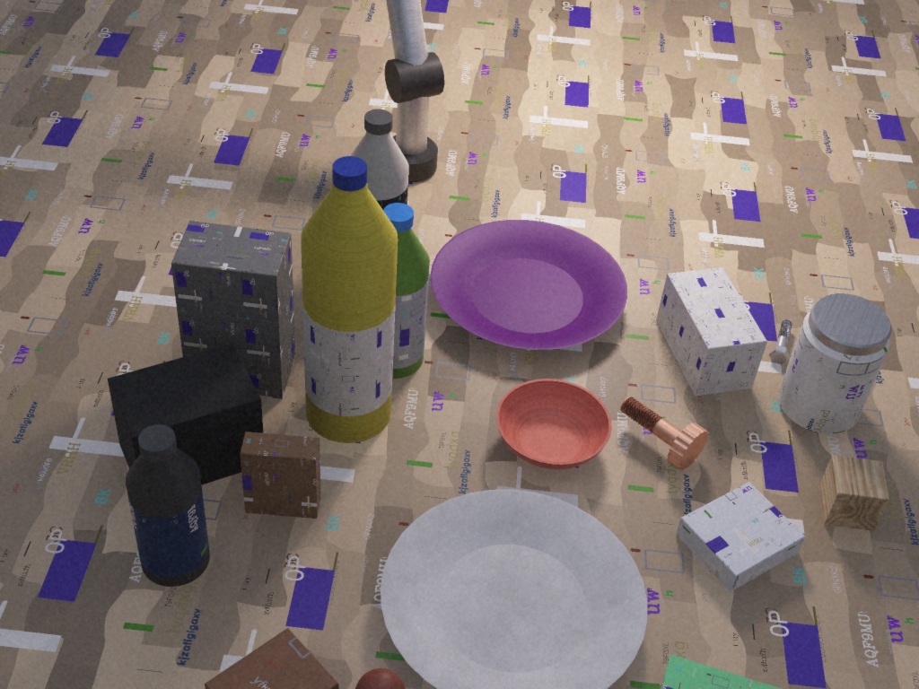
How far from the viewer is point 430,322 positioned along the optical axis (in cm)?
139.0

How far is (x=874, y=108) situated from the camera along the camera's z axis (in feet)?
5.840

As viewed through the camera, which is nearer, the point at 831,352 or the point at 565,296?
the point at 831,352

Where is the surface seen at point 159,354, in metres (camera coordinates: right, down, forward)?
(-0.322, 0.011, 1.325)

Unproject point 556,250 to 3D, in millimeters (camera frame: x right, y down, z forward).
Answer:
(117, -112, 1480)

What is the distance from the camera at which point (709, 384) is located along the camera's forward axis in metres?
1.324

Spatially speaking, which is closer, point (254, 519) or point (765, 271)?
point (254, 519)

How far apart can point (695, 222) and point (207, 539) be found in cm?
75.8

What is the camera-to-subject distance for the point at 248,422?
46.13 inches

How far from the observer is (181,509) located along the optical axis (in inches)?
41.24

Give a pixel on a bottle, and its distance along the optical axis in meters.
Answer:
(348, 309), 1.125 meters

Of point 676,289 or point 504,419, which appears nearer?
point 504,419

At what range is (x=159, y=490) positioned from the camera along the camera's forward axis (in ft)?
3.382

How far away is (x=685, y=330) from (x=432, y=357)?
10.88 inches

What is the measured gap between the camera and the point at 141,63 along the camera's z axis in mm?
1738

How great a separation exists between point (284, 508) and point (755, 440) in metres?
0.494

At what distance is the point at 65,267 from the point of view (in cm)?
141.6

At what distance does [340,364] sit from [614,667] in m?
0.374
